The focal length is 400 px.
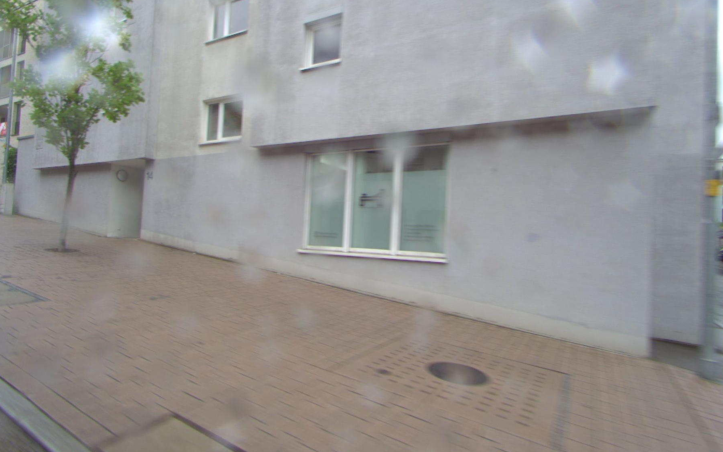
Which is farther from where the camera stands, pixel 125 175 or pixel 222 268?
pixel 125 175

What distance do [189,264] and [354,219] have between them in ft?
12.7

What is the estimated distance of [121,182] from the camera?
43.6ft

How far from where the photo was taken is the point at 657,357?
19.8 feet

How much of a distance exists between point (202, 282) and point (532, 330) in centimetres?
580

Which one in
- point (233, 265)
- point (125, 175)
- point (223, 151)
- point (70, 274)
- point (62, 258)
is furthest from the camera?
point (125, 175)

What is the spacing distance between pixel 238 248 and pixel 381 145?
447 cm

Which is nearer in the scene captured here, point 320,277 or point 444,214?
point 444,214

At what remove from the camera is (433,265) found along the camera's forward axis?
740 cm

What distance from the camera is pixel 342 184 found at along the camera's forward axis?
8696mm

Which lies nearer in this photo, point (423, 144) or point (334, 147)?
point (423, 144)

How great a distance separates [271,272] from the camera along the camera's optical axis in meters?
9.19

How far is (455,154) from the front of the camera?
7.34 metres

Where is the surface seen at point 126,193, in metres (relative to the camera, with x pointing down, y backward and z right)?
(-1.06, -13.48, -8.01)

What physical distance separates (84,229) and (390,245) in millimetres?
11590

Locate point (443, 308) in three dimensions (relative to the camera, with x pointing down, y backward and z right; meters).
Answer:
(1.45, -7.26, 1.50)

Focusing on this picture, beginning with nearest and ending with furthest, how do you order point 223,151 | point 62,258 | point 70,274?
1. point 70,274
2. point 62,258
3. point 223,151

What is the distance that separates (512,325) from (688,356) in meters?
3.32

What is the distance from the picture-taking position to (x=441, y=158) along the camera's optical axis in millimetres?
10025

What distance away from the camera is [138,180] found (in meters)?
13.8

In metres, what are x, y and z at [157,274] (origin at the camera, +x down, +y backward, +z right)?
(0.89, -7.47, -3.86)

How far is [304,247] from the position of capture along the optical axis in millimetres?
9057

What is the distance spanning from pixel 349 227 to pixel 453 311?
274cm
